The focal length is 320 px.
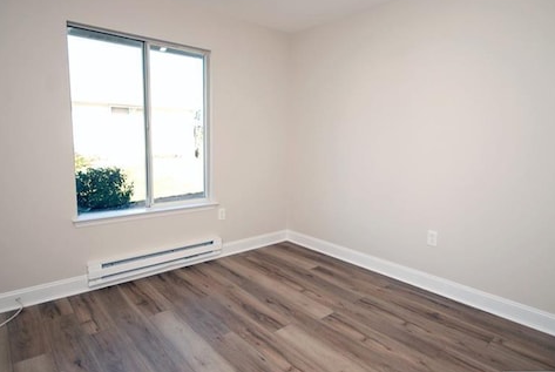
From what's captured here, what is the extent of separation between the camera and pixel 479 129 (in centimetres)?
244

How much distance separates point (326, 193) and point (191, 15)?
2.30 metres

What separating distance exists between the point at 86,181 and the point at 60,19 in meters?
1.28

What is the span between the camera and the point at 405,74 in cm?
283

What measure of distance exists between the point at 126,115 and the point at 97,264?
132 centimetres

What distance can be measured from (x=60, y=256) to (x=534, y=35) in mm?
3810

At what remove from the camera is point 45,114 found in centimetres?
243

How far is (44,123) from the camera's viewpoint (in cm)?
243

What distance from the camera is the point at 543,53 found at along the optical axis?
2101 mm

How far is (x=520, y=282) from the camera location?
7.70ft

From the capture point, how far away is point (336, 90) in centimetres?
345

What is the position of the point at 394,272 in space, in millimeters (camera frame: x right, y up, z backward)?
(1097, -804, -3082)

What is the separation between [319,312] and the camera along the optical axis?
2.47 metres

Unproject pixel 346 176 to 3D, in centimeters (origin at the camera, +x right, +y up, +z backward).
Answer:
(74, 11, -345)

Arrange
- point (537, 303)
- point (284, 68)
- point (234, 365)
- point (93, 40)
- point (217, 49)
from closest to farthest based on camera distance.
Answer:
point (234, 365) < point (537, 303) < point (93, 40) < point (217, 49) < point (284, 68)

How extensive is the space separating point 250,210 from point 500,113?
8.40 feet

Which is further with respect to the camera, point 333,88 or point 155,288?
point 333,88

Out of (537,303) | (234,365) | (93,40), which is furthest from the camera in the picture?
(93,40)

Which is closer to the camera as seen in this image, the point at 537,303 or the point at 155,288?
the point at 537,303

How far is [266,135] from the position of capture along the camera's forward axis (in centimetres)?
384

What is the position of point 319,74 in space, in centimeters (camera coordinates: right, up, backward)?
(48, 126, -360)

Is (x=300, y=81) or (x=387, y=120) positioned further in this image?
(x=300, y=81)

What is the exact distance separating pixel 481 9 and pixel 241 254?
312 cm
